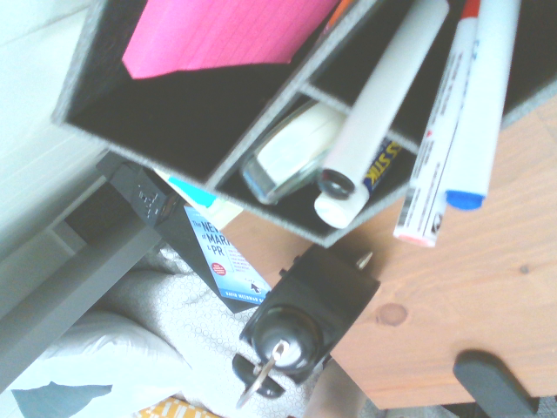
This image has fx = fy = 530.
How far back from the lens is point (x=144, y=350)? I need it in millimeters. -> 1101 mm
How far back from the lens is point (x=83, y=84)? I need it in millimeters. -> 214 mm
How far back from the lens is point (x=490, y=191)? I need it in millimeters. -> 296 mm
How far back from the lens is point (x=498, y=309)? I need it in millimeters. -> 347 mm
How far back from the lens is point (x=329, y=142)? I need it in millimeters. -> 213 mm
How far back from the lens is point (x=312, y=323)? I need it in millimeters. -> 313 mm
